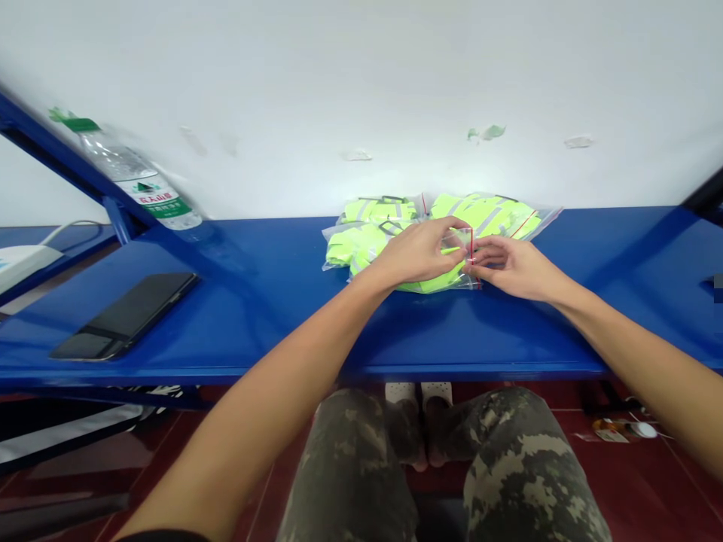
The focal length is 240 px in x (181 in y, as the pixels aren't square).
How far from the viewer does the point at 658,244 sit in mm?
416

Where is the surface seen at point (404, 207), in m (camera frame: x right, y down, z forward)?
(0.081, -0.158, 0.435)

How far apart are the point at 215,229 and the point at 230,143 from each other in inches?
10.41

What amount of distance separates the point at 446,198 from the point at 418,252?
0.823 ft

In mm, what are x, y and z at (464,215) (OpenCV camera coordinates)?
(163, -118, 353)

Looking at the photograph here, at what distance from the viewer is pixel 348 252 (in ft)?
1.145

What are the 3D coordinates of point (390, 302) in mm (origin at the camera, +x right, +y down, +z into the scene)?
(47, 65, 370)

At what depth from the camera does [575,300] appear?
0.612ft

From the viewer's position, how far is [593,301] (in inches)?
7.14

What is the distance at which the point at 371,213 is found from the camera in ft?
1.430

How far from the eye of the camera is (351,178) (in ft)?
1.485

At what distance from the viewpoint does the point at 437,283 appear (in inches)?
11.44

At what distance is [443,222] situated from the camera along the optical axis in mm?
241

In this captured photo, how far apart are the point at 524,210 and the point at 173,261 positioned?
2.585ft

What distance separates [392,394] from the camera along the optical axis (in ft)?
2.722

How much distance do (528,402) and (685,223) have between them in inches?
23.49

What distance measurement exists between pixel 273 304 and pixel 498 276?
57.4cm
